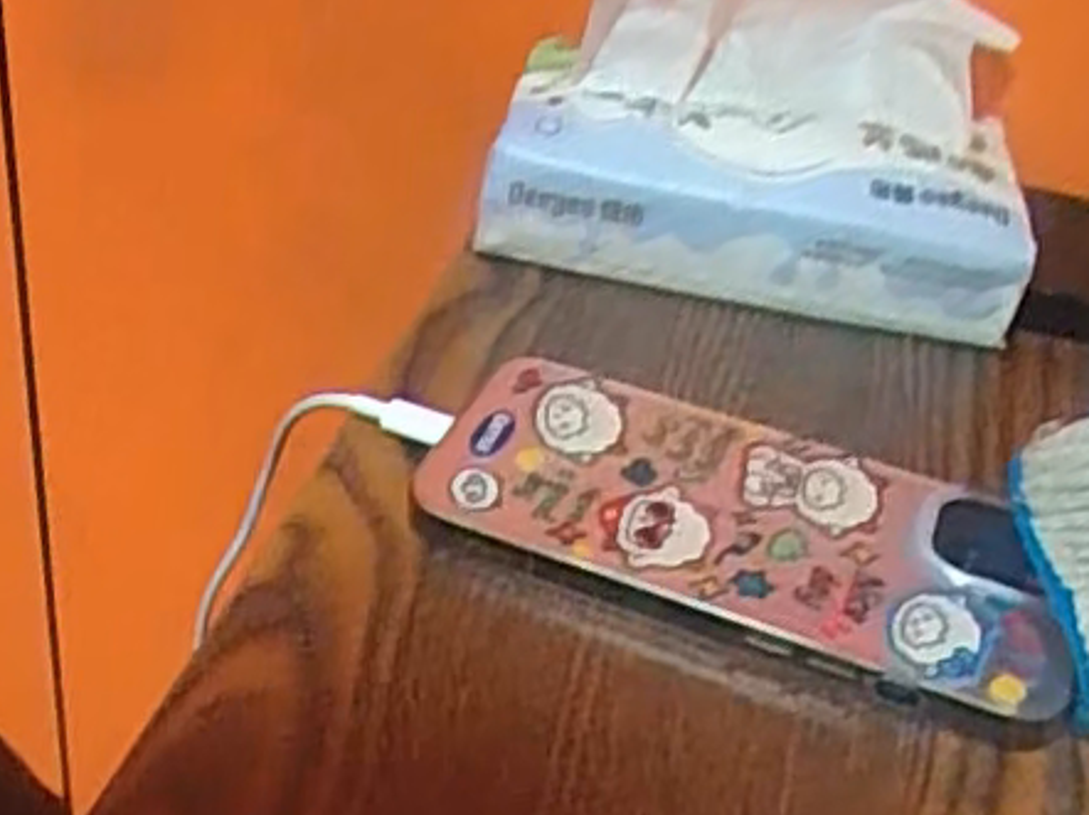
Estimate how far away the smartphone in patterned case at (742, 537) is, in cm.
33.0
